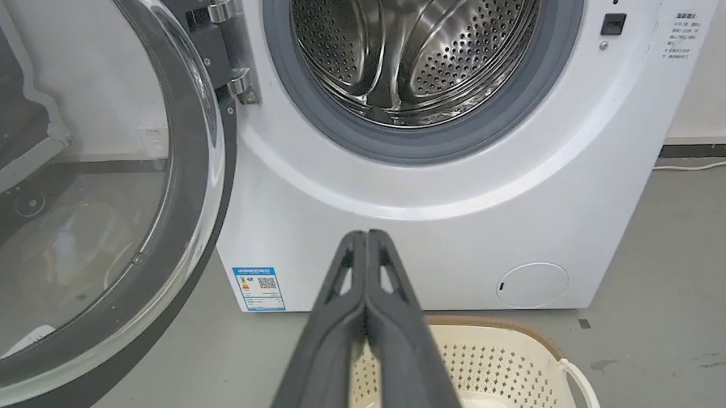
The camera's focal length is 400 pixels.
Please identify which of the point at 112,338 and the point at 603,248 is nearest the camera.

the point at 112,338

Which is farther from the spot the photo was taken from, the point at 304,106 or the point at 113,343?

the point at 304,106

what is distance of the point at 609,138 to the camera

18.3 in

Tell me the distance from the viewpoint to the point at 651,25.

15.8 in

Camera-to-point at 407,151 range?

20.3 in

dist the point at 609,138 to the point at 651,25?

5.0 in

